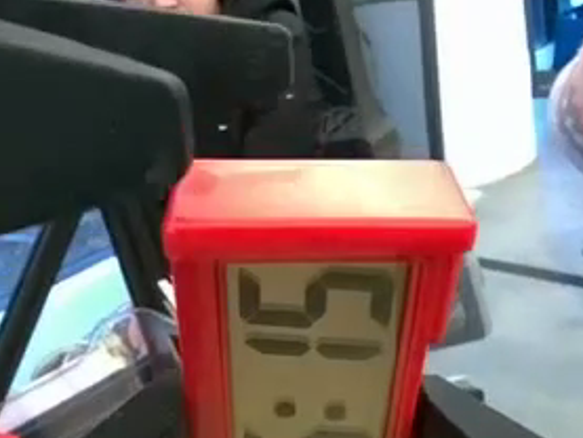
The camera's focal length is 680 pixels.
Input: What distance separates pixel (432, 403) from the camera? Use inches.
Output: ~4 in
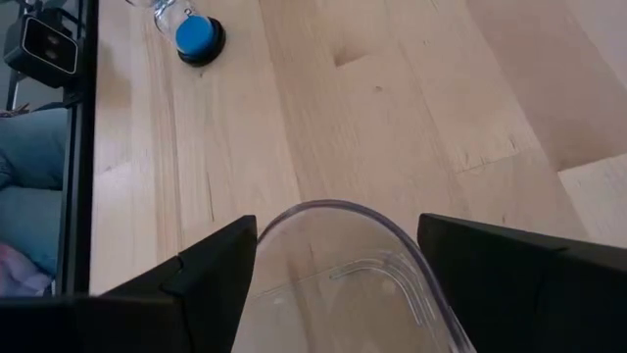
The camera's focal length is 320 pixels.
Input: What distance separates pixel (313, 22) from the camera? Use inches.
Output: ~10 in
